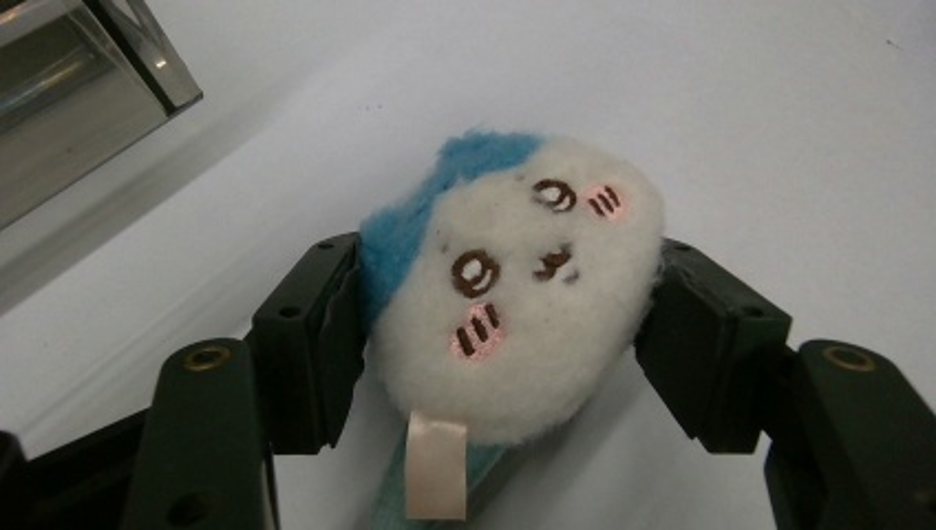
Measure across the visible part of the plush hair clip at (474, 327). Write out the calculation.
True size ≈ 4.3 cm
Opposite edges: (370, 333), (639, 320)
Apparent size = √((639 - 370)² + (333 - 320)²) = 269 px
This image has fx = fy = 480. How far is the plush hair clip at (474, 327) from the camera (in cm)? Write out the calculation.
Distance from the camera = focal length · true size / apparent size = 480 · 4.3 / 269 = 7.7 cm
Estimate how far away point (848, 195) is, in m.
0.137
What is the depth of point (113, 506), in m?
0.061
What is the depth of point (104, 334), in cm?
11.1
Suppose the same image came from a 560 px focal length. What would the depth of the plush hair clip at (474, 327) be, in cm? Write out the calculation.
Distance from the camera = focal length · true size / apparent size = 560 · 4.3 / 269 = 9.0 cm
